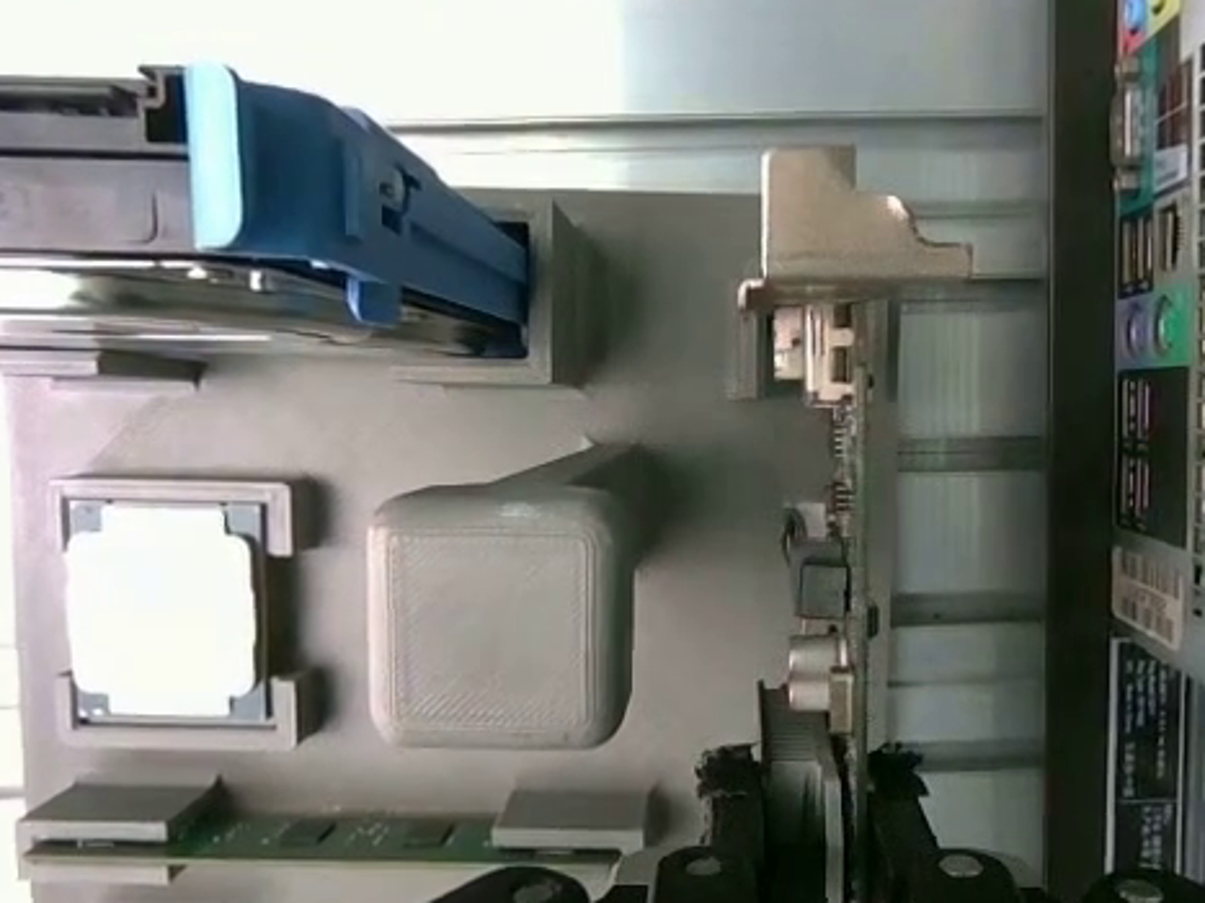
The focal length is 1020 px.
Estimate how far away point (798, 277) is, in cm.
12.7
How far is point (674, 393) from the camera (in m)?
0.250
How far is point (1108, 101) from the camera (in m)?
0.230
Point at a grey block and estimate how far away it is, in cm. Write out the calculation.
Location: (537, 819)
Edges: (496, 821), (648, 821)
Span in pixels = 648 - 496 = 152 px
Physical span: about 3.6 cm
Distance = focal length * physical span / span in pixels = 1020 * 3.6 / 152 = 24.2 cm
